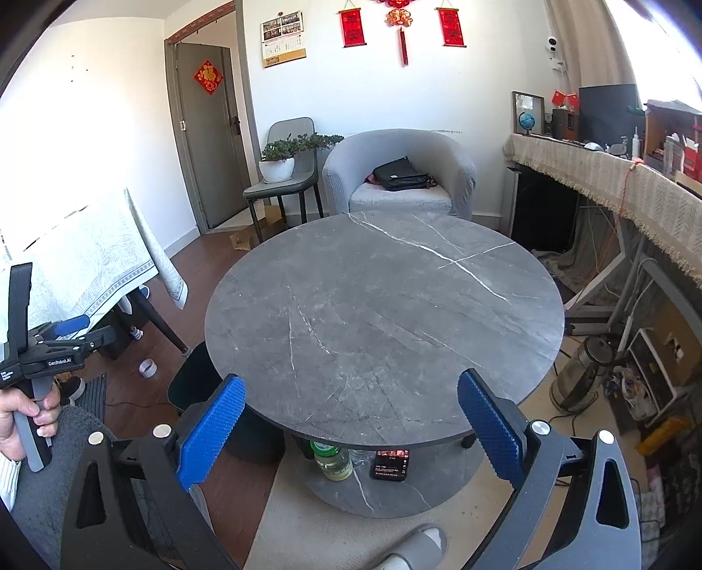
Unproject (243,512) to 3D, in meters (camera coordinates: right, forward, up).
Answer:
(-0.277, 0.485, -0.563)

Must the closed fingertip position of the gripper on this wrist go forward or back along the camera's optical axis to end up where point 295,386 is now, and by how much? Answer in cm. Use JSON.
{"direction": "forward", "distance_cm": 8.9}

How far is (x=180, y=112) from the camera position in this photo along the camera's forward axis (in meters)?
1.65

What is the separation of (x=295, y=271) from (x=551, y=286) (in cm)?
36.1

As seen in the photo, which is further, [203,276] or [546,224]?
[203,276]

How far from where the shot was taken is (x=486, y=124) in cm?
130.4

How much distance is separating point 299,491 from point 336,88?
2.03 metres

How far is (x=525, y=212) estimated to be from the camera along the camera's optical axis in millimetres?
1316

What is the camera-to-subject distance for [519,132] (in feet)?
4.03

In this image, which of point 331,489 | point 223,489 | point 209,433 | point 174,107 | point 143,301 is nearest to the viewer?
point 209,433

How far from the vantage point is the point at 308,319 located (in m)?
0.29

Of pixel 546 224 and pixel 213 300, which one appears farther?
pixel 546 224

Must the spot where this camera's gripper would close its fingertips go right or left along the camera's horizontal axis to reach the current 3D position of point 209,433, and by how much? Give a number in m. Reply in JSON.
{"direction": "left", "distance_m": 0.051}

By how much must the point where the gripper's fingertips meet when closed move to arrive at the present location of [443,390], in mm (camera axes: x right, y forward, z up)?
(74, 69, -40)

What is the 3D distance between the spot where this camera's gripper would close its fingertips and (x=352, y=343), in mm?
125

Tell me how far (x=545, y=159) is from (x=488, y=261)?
1.12 m

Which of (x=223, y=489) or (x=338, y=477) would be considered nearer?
(x=338, y=477)

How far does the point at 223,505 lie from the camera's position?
0.49 metres

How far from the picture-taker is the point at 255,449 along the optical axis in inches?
23.99

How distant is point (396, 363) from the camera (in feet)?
0.75

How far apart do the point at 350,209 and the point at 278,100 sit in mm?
1116

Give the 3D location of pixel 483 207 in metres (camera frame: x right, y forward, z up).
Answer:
(0.918, 1.631, 0.612)

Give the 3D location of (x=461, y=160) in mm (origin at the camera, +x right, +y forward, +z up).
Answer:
(500, 1027, 609)

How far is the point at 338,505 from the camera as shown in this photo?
0.41m

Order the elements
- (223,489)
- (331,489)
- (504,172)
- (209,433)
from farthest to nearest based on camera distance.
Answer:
(504,172), (223,489), (331,489), (209,433)

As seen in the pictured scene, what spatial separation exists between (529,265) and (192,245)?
2.48 m

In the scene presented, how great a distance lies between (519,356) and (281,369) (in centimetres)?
22.1
